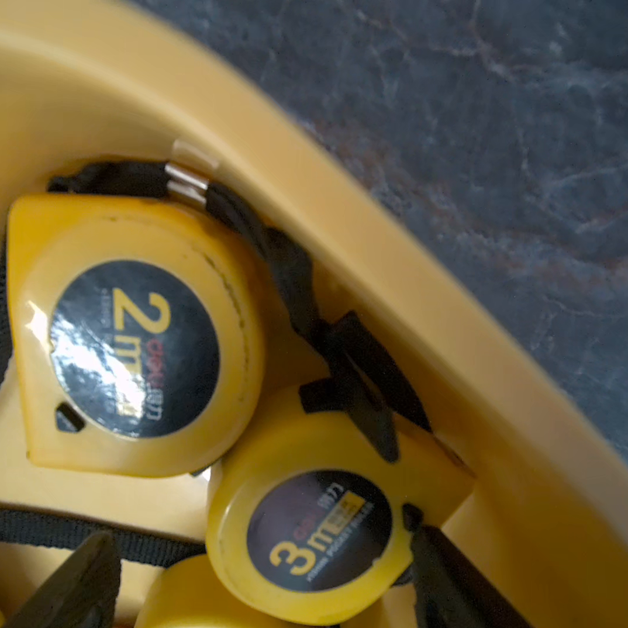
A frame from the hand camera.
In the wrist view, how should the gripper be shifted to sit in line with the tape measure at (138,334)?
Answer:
25 millimetres left and 55 millimetres up
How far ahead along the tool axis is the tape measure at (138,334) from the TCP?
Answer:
6 millimetres
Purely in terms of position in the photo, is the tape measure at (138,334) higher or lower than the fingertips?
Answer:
higher
